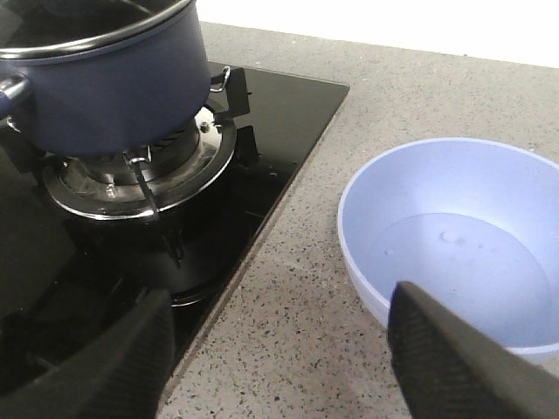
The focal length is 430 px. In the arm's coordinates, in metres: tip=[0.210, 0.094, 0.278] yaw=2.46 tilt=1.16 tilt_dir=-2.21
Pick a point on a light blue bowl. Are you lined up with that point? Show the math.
Light blue bowl: pixel (451, 216)
Spot straight below the gripper: below the picture
Gap right in the picture ≈ 0.112 m
Gap up in the picture ≈ 0.154 m
Picture right, in the arm's axes = (cos(yaw), sin(yaw)) = (cos(2.46), sin(2.46)) = (-0.777, 0.630)
Picture up, in the arm's axes = (-sin(yaw), cos(yaw)) = (-0.630, -0.777)
Move = gap right × picture right + gap up × picture up = 0.112 × (-0.777, 0.630) + 0.154 × (-0.630, -0.777) = (-0.184, -0.049) m
Goal = tip + move = (0.210, 0.094) + (-0.184, -0.049) = (0.026, 0.045) m
Length of the move = √((-0.184)² + (-0.049)²) = 0.190 m
Lined up (within 0.02 m)? 0.190 ≥ 0.02, so no
